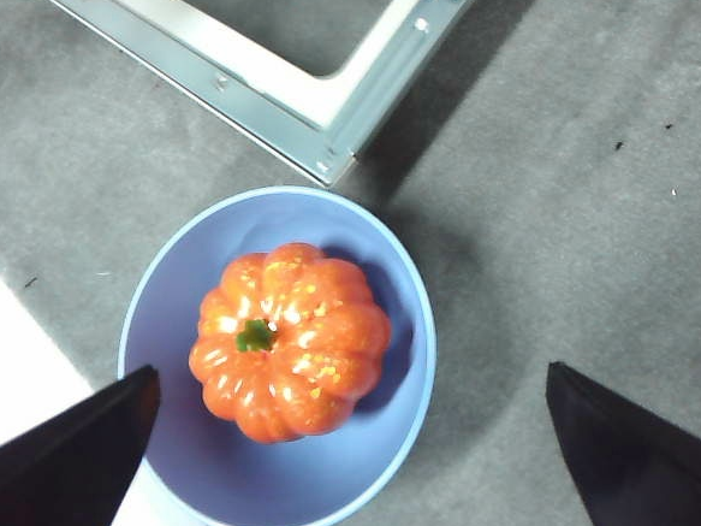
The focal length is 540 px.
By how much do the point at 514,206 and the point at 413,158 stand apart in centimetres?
5.6

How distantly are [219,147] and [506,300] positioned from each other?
0.589 ft

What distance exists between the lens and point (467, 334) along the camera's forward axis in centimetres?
24.6

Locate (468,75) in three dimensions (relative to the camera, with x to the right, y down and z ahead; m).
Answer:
(0.059, -0.095, 0.272)

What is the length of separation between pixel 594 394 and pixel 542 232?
15.1 cm

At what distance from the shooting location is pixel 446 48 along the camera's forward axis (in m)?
0.28

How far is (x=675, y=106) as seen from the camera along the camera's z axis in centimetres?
23.9

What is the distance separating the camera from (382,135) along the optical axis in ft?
0.92

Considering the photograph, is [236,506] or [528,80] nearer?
[236,506]

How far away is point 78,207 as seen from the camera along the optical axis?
33.0 cm

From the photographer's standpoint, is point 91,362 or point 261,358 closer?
point 261,358

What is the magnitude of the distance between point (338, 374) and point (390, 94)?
4.86 inches

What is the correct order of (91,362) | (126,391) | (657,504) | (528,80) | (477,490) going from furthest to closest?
1. (91,362)
2. (528,80)
3. (477,490)
4. (126,391)
5. (657,504)

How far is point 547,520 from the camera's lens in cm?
22.1

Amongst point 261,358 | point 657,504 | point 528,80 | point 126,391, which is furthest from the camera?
point 528,80

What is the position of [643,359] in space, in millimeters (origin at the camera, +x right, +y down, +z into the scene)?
(119, 39, 223)

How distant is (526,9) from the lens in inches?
10.62

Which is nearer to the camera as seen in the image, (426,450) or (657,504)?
(657,504)

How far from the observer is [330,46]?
30.1cm

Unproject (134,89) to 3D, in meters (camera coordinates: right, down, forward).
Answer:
(-0.135, -0.108, 0.337)

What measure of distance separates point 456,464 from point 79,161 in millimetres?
280

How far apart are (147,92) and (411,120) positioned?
0.558 feet

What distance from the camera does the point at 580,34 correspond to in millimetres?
258
